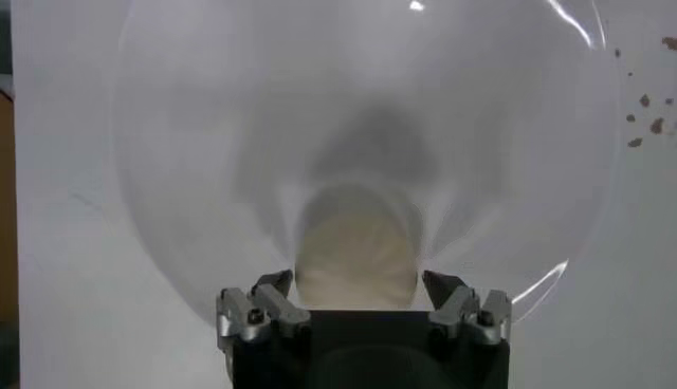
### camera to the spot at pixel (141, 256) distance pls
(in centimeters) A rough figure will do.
25cm.

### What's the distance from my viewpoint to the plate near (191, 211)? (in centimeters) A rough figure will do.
24cm.

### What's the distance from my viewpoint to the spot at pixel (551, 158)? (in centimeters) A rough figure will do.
24cm.

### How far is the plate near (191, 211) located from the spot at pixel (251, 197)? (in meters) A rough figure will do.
0.04m.

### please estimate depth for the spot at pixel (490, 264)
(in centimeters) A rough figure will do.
25cm.

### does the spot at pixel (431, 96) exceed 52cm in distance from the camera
No.

